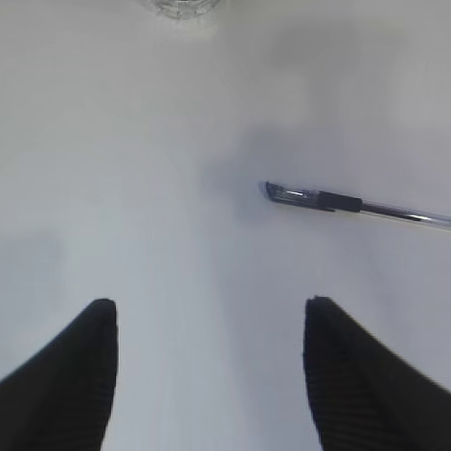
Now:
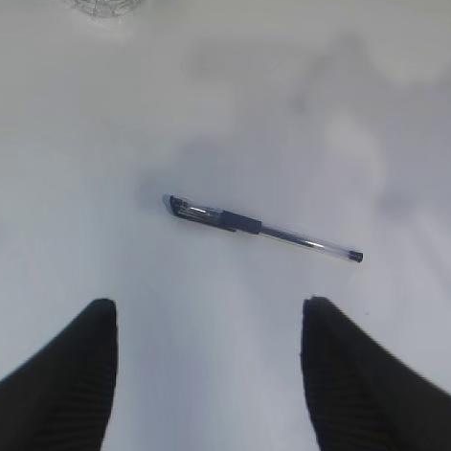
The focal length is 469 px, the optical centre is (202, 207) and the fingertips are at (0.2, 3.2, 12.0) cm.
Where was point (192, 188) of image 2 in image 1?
[281, 173]
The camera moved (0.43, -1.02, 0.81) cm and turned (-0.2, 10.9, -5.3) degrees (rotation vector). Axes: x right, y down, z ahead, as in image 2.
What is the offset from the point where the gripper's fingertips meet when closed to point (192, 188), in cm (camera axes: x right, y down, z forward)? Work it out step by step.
In image 1: (281, 173)
Lens distortion: small, but the parallax is too slight for a reliable depth
Depth by eye ≈ 33.4 cm
Right of the camera = (x - centre x) * depth / focal length = (192 - 202) * 33.4 / 469 = -0.7 cm
Down from the camera = (y - centre y) * depth / focal length = (188 - 207) * 33.4 / 469 = -1.4 cm
Offset = (right, down, depth) - fingertips = (-0.7, -1.4, 33.4) - (0.2, 3.2, 12.0) = (-0.9, -4.6, 21.4) cm
Between the fingers? no
